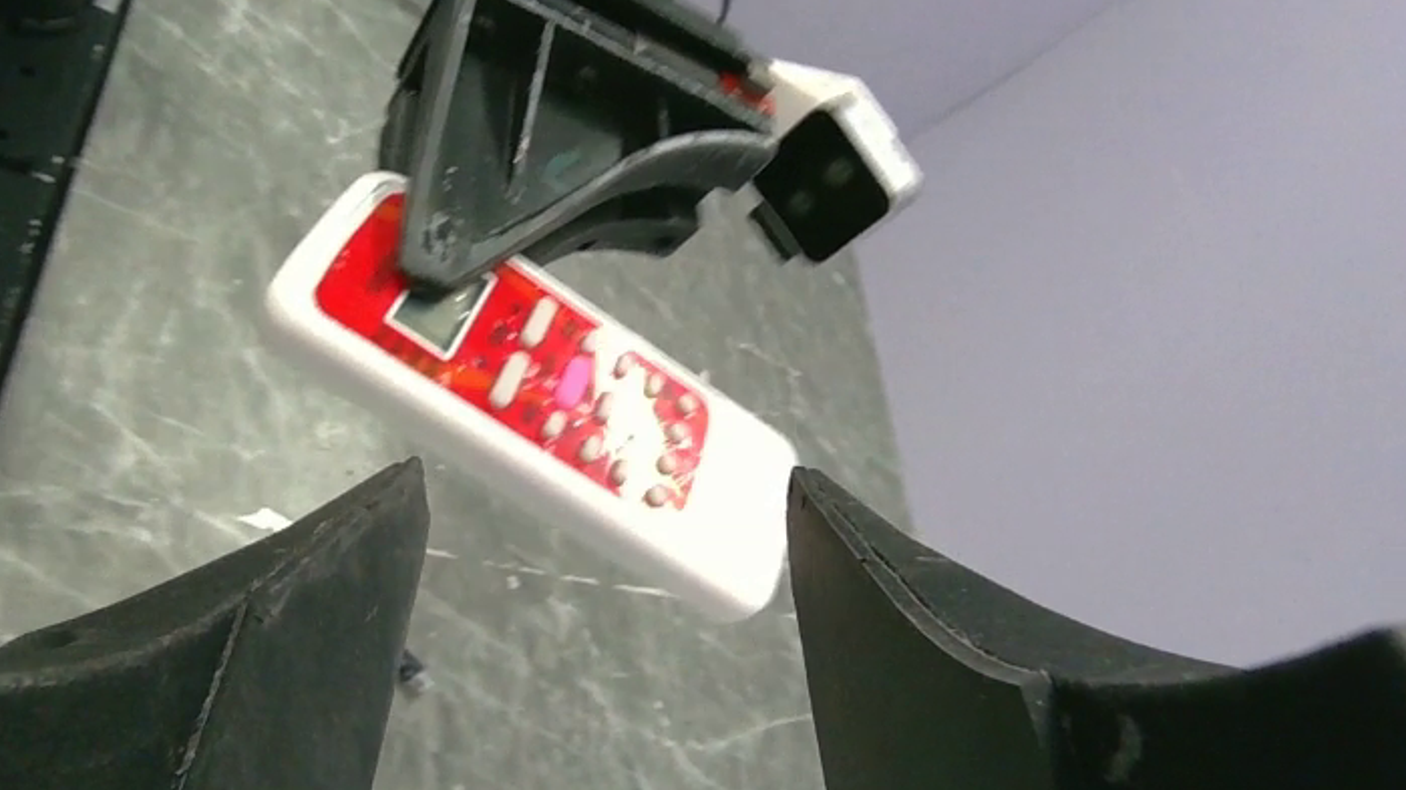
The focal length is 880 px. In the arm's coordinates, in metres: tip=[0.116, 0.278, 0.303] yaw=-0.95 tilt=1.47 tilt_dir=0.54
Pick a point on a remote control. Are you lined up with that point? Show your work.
Remote control: pixel (497, 368)
Where the gripper would land, going straight down: (130, 733)
Gap right in the image ≈ -0.003 m
Gap up in the image ≈ 0.041 m
Image right, in the arm's axes = (cos(yaw), sin(yaw)) = (cos(-0.95), sin(-0.95)) = (0.582, -0.813)
Image up, in the arm's axes = (-sin(yaw), cos(yaw)) = (0.813, 0.582)
Move = gap right · image right + gap up · image up = -0.003 · (0.582, -0.813) + 0.041 · (0.813, 0.582) = (0.032, 0.026) m
Target = tip + move = (0.116, 0.278) + (0.032, 0.026) = (0.148, 0.304) m
Length of the move = √(0.032² + 0.026²) = 0.041 m
Lined up (within 0.02 m)? 0.041 ≥ 0.02, so no
